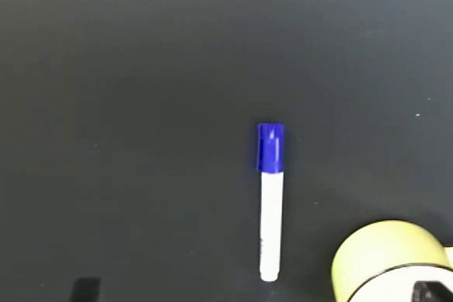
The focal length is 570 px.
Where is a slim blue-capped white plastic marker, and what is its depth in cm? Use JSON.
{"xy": [270, 205], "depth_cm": 44.5}
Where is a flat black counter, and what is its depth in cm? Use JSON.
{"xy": [2, 147], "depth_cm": 47.1}
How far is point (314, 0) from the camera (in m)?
0.391
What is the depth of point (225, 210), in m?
0.465
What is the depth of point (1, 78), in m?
0.446
